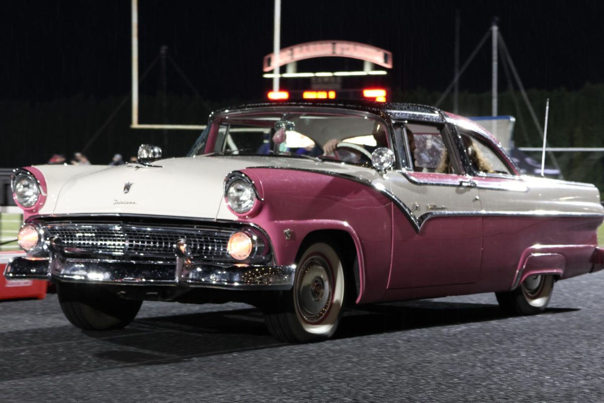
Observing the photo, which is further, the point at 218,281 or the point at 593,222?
the point at 593,222

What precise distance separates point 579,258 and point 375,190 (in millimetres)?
2787

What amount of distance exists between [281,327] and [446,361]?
1.03 meters

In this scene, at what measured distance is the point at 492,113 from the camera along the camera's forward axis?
1657 inches

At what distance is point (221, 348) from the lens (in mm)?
6789

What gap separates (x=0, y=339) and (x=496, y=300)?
14.9 feet

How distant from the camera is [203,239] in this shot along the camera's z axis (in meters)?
6.58

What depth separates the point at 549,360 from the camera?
656 centimetres

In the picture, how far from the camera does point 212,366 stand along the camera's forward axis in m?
6.12

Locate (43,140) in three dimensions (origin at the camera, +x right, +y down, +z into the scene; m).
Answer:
(-11.26, -2.66, 49.69)

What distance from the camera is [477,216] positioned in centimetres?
807

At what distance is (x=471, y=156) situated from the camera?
27.7 feet

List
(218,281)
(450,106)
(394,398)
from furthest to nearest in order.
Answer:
1. (450,106)
2. (218,281)
3. (394,398)

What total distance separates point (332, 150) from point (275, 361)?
6.35 ft

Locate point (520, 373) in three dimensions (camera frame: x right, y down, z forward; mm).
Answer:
(1171, 920, 6137)

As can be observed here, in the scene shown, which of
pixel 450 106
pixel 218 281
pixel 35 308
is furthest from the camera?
pixel 450 106

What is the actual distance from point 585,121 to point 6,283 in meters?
32.7

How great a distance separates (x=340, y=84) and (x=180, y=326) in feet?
48.5

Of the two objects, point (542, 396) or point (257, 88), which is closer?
point (542, 396)

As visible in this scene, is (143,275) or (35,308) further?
(35,308)

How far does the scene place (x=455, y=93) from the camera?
143ft

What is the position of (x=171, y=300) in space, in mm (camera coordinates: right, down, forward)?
(-778, 595, 6836)

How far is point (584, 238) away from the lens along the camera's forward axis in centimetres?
937
